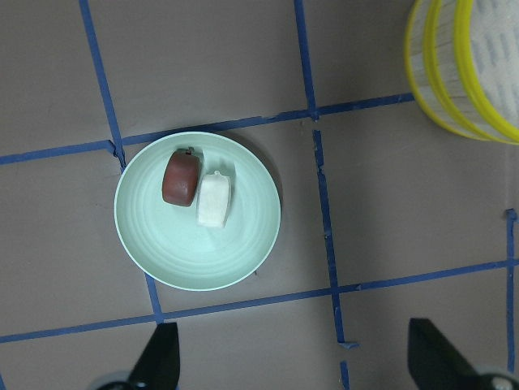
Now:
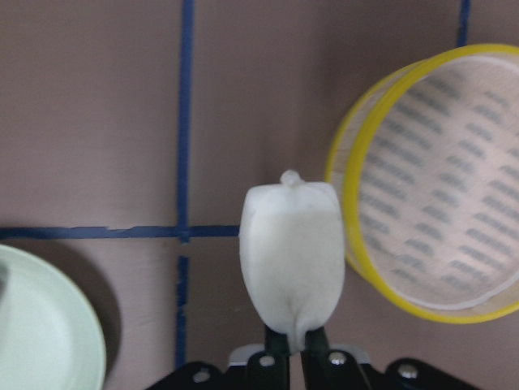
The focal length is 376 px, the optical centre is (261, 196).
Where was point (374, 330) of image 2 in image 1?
[465, 168]
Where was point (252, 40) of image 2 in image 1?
out of view
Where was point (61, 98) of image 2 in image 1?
[219, 27]
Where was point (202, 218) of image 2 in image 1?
[326, 99]
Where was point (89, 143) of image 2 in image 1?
[242, 56]
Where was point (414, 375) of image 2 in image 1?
on the gripper
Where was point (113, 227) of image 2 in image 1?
[265, 115]
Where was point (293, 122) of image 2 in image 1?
[385, 13]
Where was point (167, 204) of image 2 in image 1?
[300, 93]
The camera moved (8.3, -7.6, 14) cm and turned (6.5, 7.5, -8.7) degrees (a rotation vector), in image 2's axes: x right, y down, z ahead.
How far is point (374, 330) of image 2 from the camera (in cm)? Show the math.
Match in image 1: (465, 168)
Lens distortion: small
With the camera's turn undone = (465, 168) rotated by (-6.5, -7.5, 8.7) degrees = (404, 237)
Shift in y = 237 − 330 = -93 px
Pixels from centre = 237 − 196 = 41 px
Depth = (focal length × move down − pixels from centre × move ahead) / shift = (376 × (-7.6) − 41 × 14) / (-93) = (-2857.6 − 574) / (-93) = -3431.6 / (-93) = 36.9 cm
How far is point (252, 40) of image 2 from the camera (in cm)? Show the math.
Match in image 1: out of view, so can't triangulate
Estimated depth ≈ 31.8 cm
